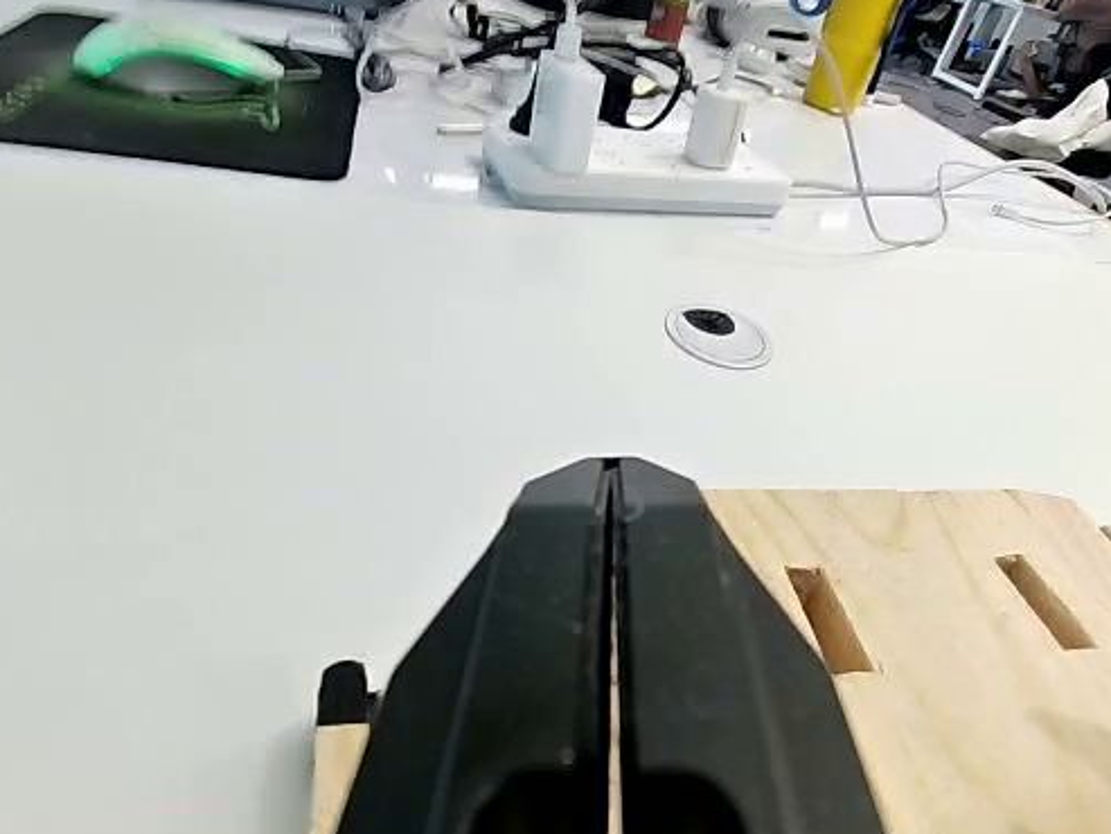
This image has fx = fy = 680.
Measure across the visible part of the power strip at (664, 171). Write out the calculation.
Actual span: about 22.0 cm
Endpoints: (487, 165), (782, 175)
Span in the image = sqrt((782 - 487)^2 + (175 - 165)^2) = 295 px
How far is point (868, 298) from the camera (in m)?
0.440
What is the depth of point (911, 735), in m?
0.177
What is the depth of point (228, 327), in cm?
28.5
